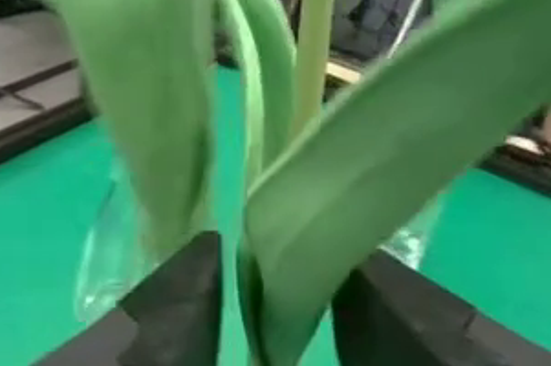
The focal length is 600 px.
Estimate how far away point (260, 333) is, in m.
0.10
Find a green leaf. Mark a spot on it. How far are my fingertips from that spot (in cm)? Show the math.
Where the fingertips would meet: pixel (263, 263), depth ≈ 11.0 cm
Green leaf: pixel (498, 53), depth ≈ 6.7 cm
Forward = object depth − fingertip depth = 6.7 − 11.0 = -4.3 cm
Right of the fingertips ≈ 2.3 cm
Down from the fingertips ≈ -3.1 cm
Distance = √(forward² + right² + down²) = √((-4.3)² + 2.3² + (-3.1)²) = 5.8 cm
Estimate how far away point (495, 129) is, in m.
0.07
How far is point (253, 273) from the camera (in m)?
0.10
